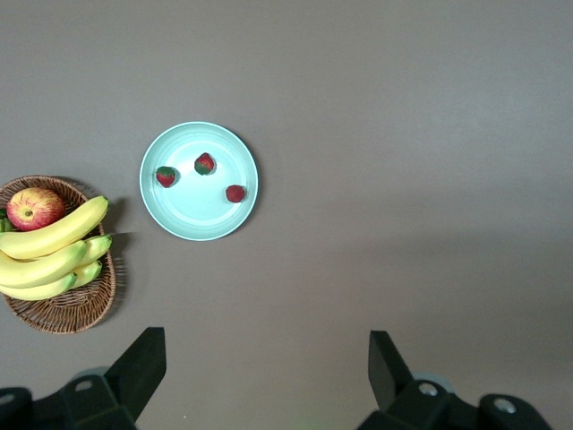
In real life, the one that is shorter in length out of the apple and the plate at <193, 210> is the apple.
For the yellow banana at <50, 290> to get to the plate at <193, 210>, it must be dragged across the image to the right.
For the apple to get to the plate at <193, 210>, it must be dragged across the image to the right.
